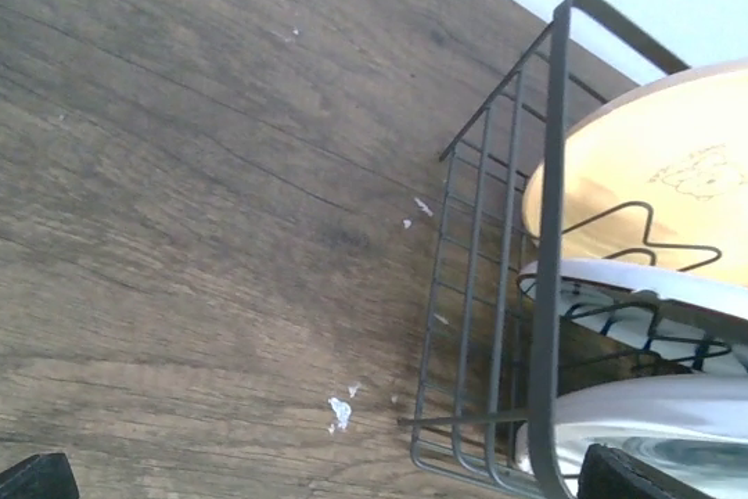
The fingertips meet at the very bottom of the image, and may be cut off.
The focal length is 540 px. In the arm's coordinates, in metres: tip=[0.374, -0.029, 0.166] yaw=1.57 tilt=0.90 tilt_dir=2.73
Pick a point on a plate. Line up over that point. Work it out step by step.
Plate: at (672, 146)
Where the gripper would land: (160, 488)
Offset right in the picture ≈ 0.213 m
Offset up in the picture ≈ 0.159 m
Picture right, in the arm's axes = (cos(yaw), sin(yaw)) = (cos(1.57), sin(1.57)) = (0.001, 1.000)
Picture up, in the arm's axes = (-sin(yaw), cos(yaw)) = (-1.000, 0.001)
Move = offset right · picture right + offset up · picture up = 0.213 · (0.001, 1.000) + 0.159 · (-1.000, 0.001) = (-0.159, 0.213) m
New position = tip + move = (0.374, -0.029) + (-0.159, 0.213) = (0.215, 0.184) m
Distance to move = √((-0.159)² + 0.213²) = 0.266 m
Lined up already (within 0.02 m)? 0.266 ≥ 0.02, so no
